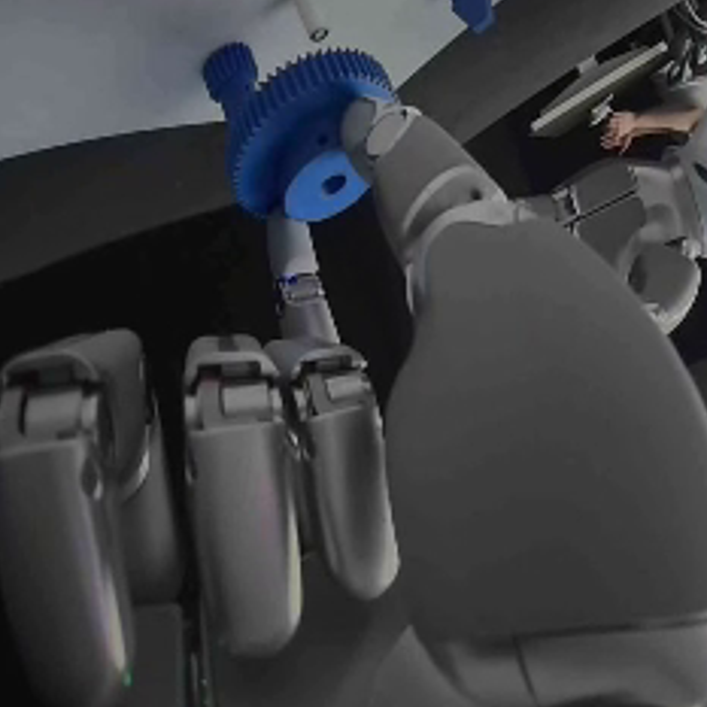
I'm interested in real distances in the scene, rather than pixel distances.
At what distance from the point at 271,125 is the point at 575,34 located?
414 millimetres

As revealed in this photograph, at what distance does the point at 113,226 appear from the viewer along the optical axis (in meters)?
0.222

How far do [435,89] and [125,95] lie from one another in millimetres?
276

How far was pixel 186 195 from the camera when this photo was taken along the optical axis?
10.00 inches

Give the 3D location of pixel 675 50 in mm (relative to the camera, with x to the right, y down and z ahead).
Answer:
(1139, -858, 992)

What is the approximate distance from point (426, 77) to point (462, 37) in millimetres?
46

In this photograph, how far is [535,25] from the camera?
281 millimetres

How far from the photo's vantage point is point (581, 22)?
0.316 m

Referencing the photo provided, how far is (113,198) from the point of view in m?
0.196

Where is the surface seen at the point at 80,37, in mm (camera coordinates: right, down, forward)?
(-84, -71, 92)

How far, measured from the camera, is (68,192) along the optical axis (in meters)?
0.163

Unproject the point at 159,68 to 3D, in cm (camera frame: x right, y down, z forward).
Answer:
(-7.4, -8.1, 12.7)

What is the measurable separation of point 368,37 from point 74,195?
162mm

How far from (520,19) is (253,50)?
22.9 cm

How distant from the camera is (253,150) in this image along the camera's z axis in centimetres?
12.2

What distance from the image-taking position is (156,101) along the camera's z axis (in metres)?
0.143

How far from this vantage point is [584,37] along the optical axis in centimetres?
36.7
